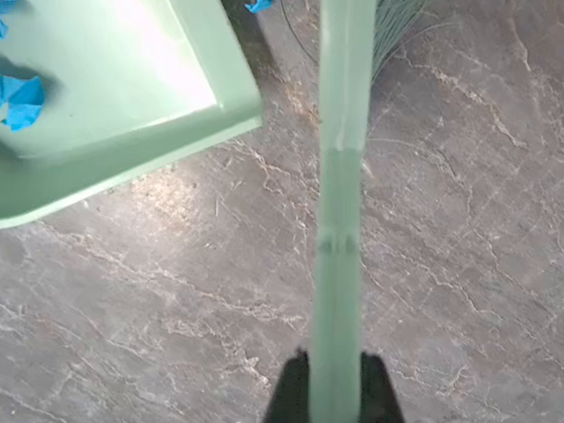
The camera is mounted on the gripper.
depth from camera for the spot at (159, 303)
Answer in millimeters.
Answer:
Roughly 252 mm.
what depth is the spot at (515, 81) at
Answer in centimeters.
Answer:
Roughly 19.5 cm.
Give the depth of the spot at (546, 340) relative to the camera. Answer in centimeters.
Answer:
Roughly 27.2 cm.
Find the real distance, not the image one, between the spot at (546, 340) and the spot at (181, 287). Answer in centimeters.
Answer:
Roughly 19.2 cm.
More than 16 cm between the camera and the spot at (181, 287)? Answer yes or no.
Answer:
Yes.
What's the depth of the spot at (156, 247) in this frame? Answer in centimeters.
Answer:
Roughly 23.6 cm.
